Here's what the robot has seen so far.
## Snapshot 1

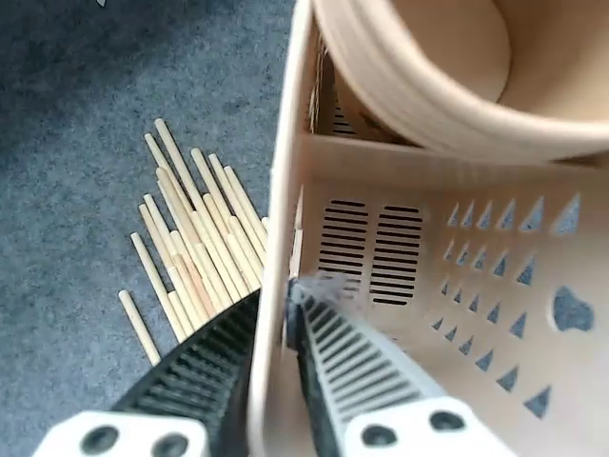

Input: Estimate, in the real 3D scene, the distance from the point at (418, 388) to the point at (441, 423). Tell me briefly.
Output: Looks like 1 cm.
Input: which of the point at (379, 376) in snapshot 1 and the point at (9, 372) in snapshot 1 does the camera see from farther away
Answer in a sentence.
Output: The point at (9, 372) in snapshot 1, it's more distant.
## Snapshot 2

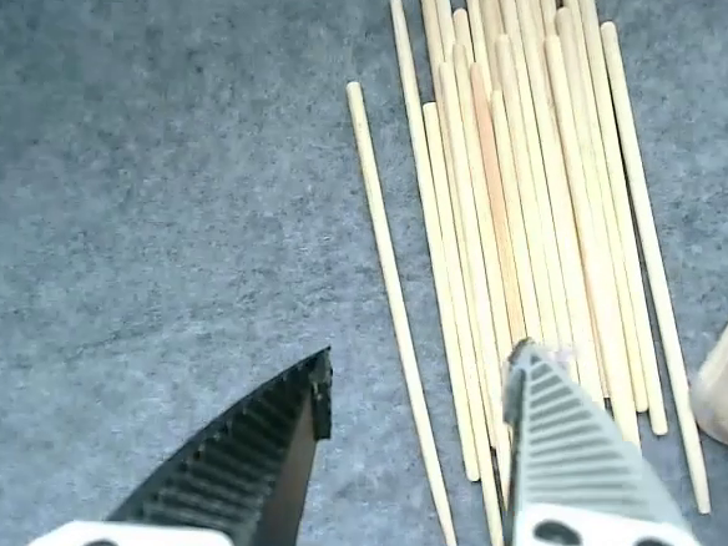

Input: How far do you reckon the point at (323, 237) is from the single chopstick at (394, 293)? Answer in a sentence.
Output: They're about 4 cm apart.
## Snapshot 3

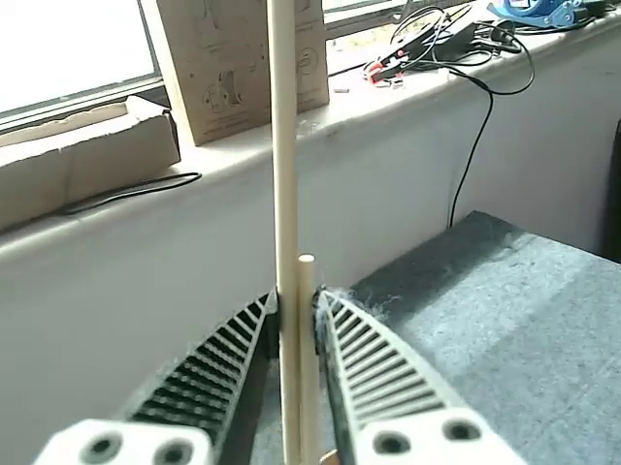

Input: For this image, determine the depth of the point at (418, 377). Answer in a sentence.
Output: That's 9 cm.
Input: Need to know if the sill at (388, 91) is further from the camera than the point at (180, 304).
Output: yes
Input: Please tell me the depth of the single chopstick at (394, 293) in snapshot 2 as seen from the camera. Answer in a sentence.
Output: It's roughly 22 cm from the lens.
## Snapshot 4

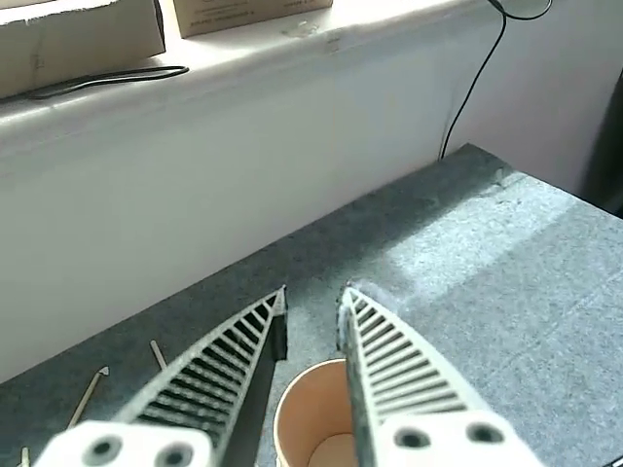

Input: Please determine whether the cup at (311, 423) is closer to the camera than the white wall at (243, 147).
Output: yes
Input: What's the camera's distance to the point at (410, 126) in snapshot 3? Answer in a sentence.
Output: The camera is 60 cm from the point at (410, 126) in snapshot 3.
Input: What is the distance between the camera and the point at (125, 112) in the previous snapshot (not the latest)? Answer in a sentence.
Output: Its depth is about 47 cm.
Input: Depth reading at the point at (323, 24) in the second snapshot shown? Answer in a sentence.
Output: That's 22 cm.
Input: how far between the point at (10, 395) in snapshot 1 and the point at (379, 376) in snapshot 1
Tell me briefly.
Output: Roughly 22 cm.
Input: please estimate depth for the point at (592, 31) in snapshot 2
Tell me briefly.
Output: 21 cm from the camera.
